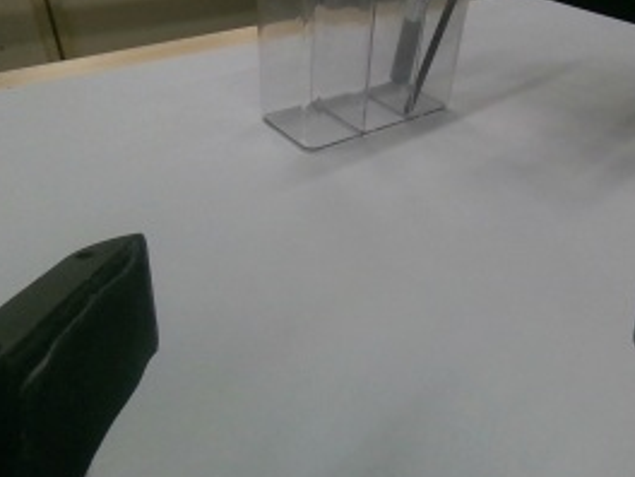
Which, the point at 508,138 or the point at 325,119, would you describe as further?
the point at 508,138

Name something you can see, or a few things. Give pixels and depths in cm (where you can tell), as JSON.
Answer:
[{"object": "clear box", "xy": [340, 54]}, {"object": "brush handle", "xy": [441, 32], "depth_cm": 32.4}]

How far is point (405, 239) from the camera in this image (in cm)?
25.5

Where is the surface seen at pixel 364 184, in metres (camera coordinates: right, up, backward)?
(0.027, 0.031, -0.292)

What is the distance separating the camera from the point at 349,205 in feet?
0.904

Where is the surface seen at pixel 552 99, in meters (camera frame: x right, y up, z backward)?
(0.182, 0.107, -0.391)

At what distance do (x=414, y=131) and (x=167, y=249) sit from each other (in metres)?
0.184

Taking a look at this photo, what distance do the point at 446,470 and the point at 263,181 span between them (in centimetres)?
17.8

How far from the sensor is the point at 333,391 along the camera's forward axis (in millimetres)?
188

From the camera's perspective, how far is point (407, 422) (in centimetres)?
17.8

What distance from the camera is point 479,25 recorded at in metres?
0.533

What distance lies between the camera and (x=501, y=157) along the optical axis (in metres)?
0.319

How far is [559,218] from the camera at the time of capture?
0.273 m

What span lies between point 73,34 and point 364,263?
1.425 metres

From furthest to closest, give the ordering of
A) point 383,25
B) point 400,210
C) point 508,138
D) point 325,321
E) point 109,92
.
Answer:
point 109,92 > point 508,138 > point 383,25 > point 400,210 > point 325,321

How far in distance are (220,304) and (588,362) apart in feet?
0.485

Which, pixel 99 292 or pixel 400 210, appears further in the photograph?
pixel 400 210

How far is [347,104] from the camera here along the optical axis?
0.313 meters
